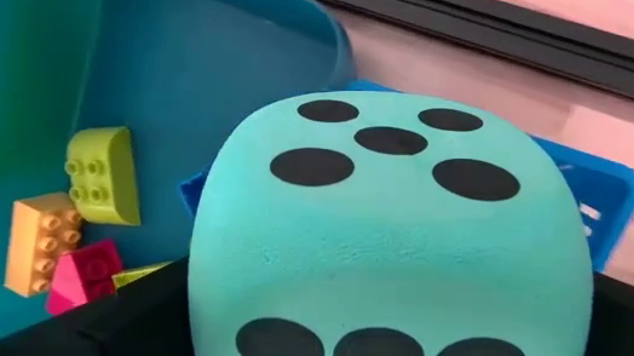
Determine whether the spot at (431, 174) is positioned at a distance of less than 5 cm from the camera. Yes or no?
no
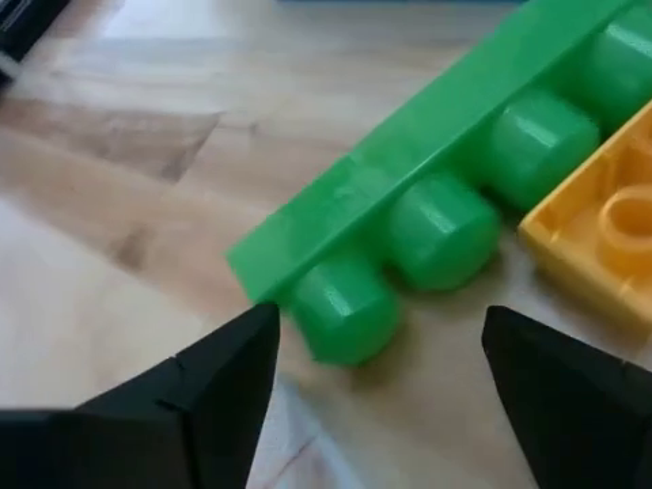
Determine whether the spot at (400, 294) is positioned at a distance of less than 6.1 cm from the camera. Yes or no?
no
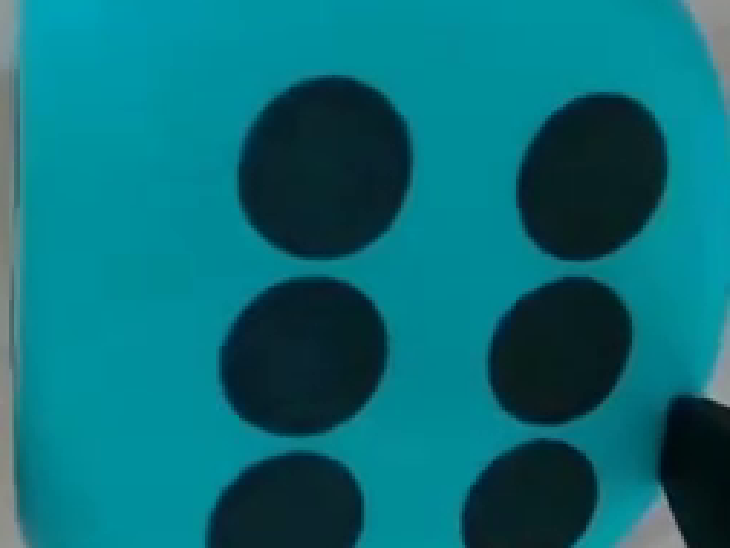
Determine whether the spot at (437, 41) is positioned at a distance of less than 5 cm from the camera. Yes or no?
no
